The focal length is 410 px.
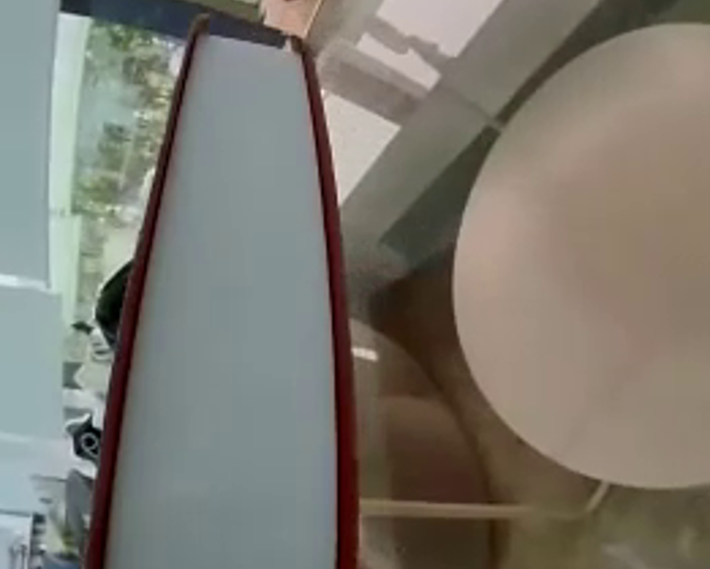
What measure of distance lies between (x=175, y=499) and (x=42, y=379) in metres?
1.958

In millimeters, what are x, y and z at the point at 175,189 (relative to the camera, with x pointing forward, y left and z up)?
(103, 45, 27)

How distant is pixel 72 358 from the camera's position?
4.522 feet

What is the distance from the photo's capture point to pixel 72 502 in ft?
4.489

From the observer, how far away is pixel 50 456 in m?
1.977

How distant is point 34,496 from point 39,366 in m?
2.239

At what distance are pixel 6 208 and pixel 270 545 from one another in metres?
1.142

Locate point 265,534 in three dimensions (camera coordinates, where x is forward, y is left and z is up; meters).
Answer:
(0.068, 0.015, -0.048)

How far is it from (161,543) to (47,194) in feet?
3.484

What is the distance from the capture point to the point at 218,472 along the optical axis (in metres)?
0.072

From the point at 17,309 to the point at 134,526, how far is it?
1.483m

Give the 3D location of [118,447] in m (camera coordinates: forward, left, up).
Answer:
(0.066, 0.045, -0.031)

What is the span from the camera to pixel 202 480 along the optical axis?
0.228 ft

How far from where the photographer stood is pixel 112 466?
0.063 meters

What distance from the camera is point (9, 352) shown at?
1.246 m

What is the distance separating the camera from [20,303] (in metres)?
1.065

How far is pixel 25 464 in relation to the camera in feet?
6.111
